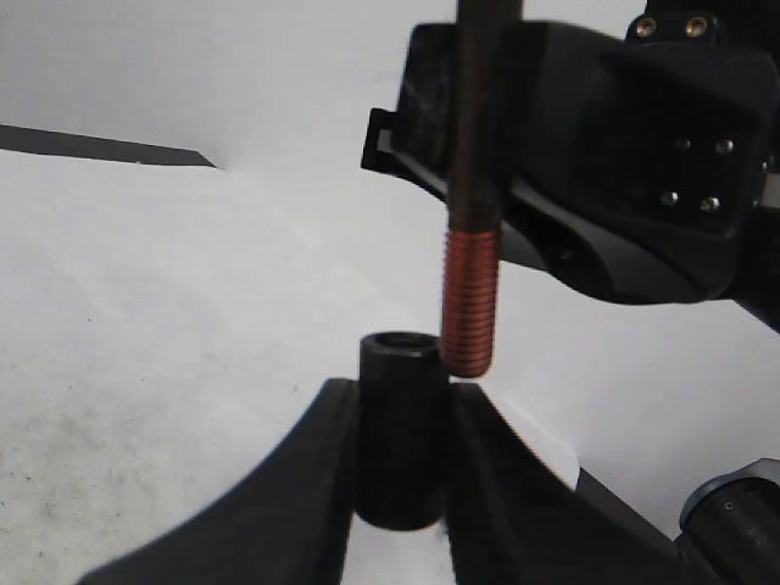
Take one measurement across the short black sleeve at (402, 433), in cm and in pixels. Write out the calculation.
Real size ≈ 3.5 cm
Opposite edges: (402, 530), (404, 332)
Size in the image = sqrt((404 - 402)^2 + (530 - 332)^2) = 198 px
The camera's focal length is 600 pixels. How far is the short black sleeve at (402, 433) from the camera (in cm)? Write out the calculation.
Distance = focal length * real size / size in the image = 600 * 3.5 / 198 = 10.6 cm
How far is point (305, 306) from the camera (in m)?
0.629
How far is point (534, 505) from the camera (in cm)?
7.5
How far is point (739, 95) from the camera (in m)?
0.110
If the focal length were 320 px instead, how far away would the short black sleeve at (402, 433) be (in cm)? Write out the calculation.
Distance = focal length * real size / size in the image = 320 * 3.5 / 198 = 5.7 cm
